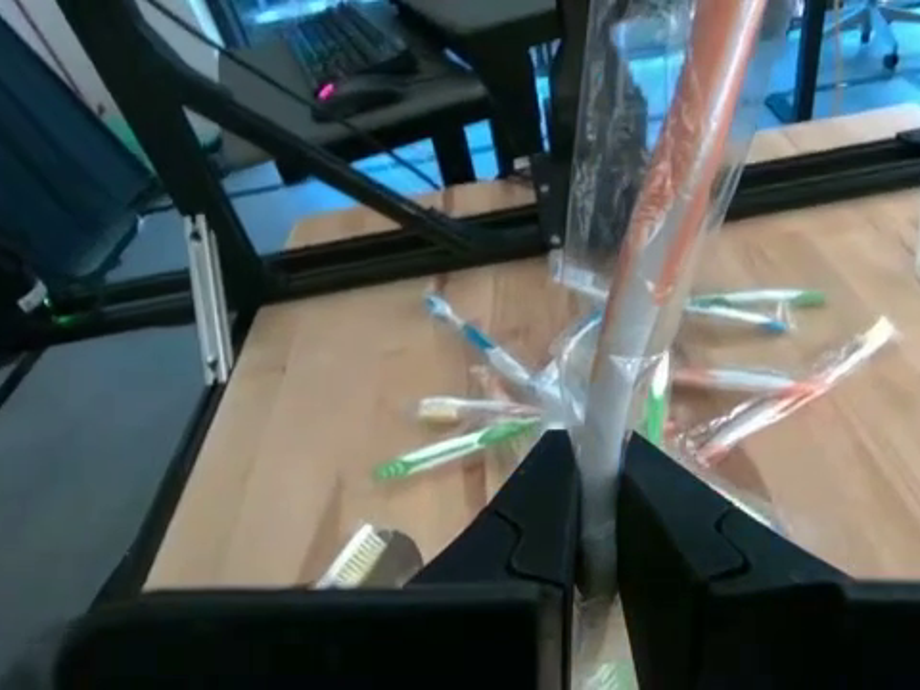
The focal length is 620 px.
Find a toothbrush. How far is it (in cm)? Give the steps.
Pixel: (445, 451)
Endpoints: (374, 476), (539, 420)
Apparent size = sqrt((539 - 374)^2 + (476 - 420)^2) = 174 px
Real size ≈ 12.3 cm
Distance = focal length * real size / apparent size = 620 * 12.3 / 174 = 43.8 cm
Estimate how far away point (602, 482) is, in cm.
9.3
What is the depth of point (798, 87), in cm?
252.2
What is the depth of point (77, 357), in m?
2.127
